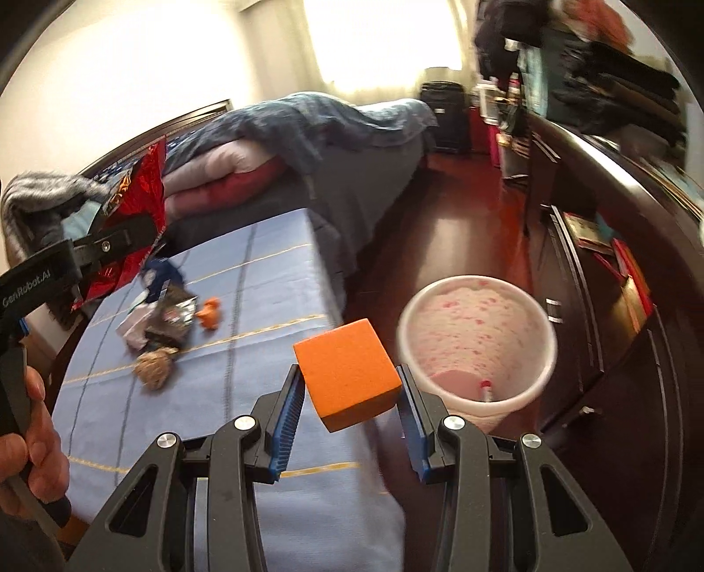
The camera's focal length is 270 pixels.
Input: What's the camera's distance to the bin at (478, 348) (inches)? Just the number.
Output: 19.0
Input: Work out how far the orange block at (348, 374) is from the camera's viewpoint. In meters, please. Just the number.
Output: 0.101
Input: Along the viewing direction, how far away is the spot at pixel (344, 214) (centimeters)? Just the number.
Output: 83.6
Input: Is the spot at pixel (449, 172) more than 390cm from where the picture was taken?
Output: Nope.
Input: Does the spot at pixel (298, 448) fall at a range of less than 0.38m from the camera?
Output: Yep.
